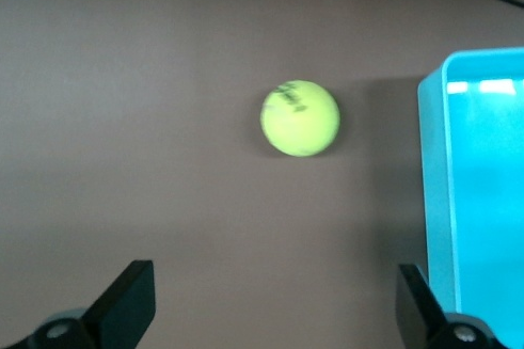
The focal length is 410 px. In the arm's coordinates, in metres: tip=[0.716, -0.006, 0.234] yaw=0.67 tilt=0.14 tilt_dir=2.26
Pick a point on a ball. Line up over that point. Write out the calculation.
Ball: pixel (300, 119)
Where the gripper would land: (293, 190)
Offset right in the picture ≈ 0.008 m
Offset up in the picture ≈ 0.066 m
Picture right, in the arm's axes = (cos(yaw), sin(yaw)) = (cos(0.67), sin(0.67)) = (0.784, 0.621)
Picture up, in the arm's axes = (-sin(yaw), cos(yaw)) = (-0.621, 0.784)
Move = offset right · picture right + offset up · picture up = 0.008 · (0.784, 0.621) + 0.066 · (-0.621, 0.784) = (-0.035, 0.057) m
New position = tip + move = (0.716, -0.006) + (-0.035, 0.057) = (0.681, 0.051) m
Distance to move = √((-0.035)² + 0.057²) = 0.067 m
Lined up before moving (within 0.02 m)? 0.067 ≥ 0.02, so no
